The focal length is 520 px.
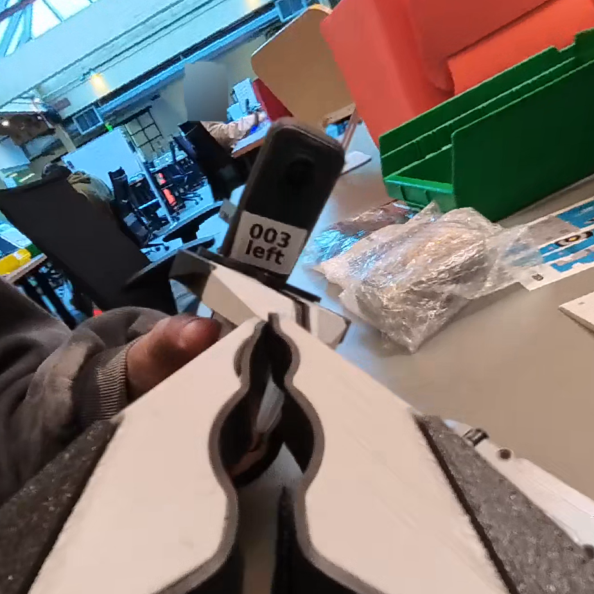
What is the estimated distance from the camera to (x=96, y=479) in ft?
0.255

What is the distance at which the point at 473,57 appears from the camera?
73.3cm

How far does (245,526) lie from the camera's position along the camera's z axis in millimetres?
286

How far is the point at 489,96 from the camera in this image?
0.724 metres

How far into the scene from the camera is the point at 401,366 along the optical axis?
38.1cm

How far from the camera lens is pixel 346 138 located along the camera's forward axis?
1231mm

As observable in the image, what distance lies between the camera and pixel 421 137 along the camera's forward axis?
714mm

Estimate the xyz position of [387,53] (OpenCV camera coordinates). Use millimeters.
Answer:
(118, -318, 768)

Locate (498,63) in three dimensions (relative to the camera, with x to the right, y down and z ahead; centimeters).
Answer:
(25.6, -28.9, 73.7)

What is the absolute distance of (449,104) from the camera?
712 millimetres

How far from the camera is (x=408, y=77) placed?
0.763 m

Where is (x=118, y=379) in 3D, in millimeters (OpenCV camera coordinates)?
(-111, 53, 309)
